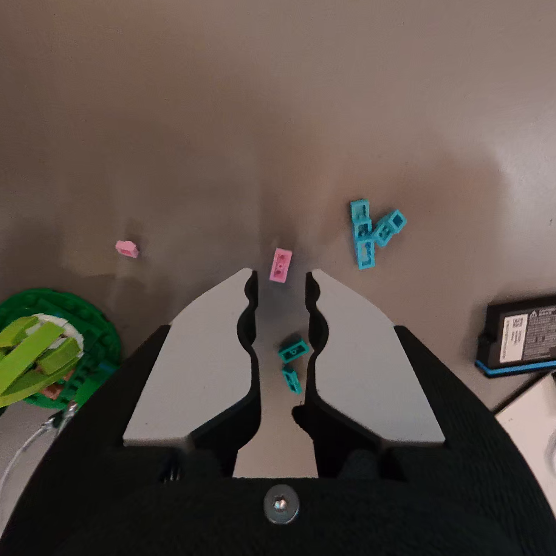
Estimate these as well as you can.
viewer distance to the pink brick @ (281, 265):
149 mm.
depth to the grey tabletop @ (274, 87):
129 mm.
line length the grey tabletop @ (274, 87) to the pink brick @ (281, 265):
74 mm.
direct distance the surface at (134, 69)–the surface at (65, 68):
27 mm.
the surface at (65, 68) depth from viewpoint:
126 mm.
